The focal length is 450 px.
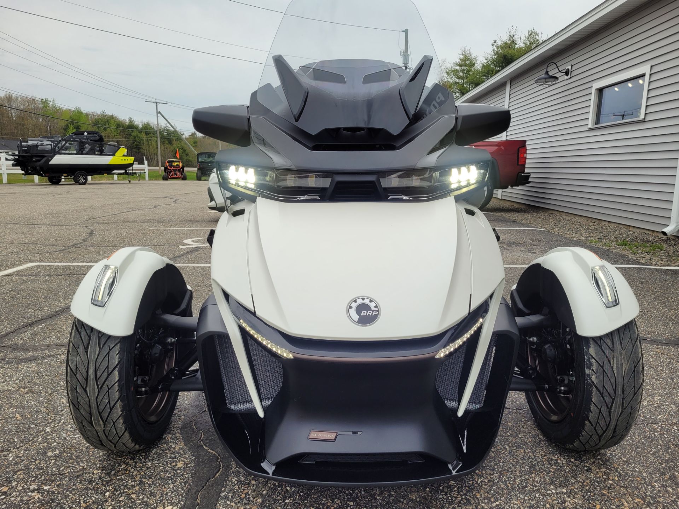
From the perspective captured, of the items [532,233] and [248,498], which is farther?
[532,233]

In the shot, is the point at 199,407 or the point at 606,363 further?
the point at 199,407

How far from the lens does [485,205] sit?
79.8 inches

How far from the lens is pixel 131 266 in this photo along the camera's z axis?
1785 mm

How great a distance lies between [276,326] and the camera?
132cm

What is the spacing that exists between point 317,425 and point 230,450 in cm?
30

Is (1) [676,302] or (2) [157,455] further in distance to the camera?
(1) [676,302]

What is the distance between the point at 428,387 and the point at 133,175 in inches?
1255

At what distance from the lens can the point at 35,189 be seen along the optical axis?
17.9 metres

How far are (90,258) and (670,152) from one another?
8.90 meters

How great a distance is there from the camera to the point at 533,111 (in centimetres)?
1304

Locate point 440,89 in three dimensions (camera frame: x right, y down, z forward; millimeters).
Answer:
(410, -669, 1815)

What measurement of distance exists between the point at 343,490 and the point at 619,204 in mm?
9112

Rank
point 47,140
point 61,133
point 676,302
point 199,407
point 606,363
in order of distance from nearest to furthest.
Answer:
point 606,363
point 199,407
point 676,302
point 47,140
point 61,133

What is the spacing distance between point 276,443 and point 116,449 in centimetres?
80

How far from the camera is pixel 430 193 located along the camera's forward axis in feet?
5.12

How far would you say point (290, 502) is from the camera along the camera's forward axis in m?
1.61

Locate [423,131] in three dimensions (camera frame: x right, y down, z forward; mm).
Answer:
(296, -436, 1587)

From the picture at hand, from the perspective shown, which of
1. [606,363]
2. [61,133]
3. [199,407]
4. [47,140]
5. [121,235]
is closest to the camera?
[606,363]

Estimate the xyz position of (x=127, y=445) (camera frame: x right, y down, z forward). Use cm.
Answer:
(-82, 73, 173)

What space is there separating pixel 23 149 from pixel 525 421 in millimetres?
26204

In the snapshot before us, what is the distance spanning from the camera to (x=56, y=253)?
595cm

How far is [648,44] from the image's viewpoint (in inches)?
314
